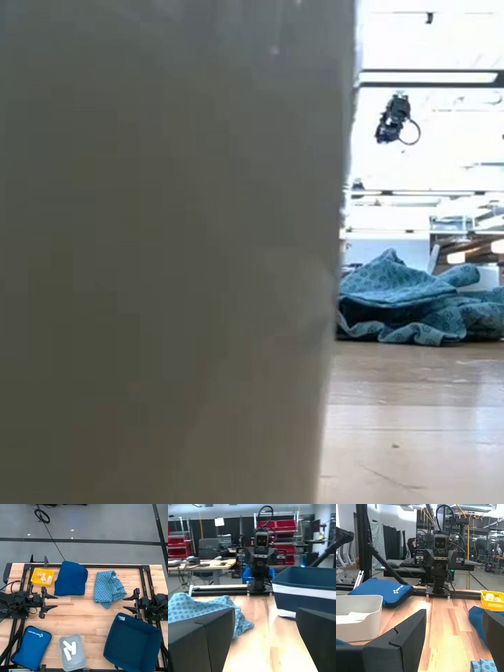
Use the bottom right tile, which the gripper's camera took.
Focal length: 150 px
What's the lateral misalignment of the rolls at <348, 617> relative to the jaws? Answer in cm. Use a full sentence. The left/right displacement of the rolls at <348, 617> relative to the tool tip is 27.7 cm to the left.
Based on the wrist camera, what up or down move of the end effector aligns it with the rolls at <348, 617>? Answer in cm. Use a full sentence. Seen from the wrist camera, the rolls at <348, 617> sit off the gripper axis vertically, at 17.0 cm down.
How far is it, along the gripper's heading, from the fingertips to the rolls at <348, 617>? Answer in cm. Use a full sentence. Depth-wise, along the approach, the rolls at <348, 617> lie in front of the fingers by 27.0 cm.
